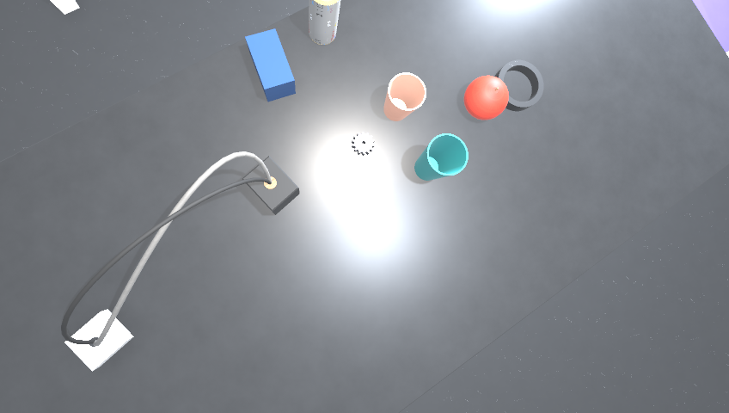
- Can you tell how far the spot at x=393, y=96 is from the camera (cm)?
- The camera is 75.6 cm from the spot at x=393, y=96.
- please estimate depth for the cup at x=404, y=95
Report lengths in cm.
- Roughly 74.9 cm from the viewpoint.
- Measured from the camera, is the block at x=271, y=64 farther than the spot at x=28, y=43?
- no
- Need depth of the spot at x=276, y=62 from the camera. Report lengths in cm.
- That's 68.0 cm.
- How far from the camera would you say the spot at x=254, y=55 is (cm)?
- About 67.6 cm.
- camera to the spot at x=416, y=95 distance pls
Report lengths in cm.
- About 71.5 cm from the camera.
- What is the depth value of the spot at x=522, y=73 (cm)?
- The depth is 81.6 cm.
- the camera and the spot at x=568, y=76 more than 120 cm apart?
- no
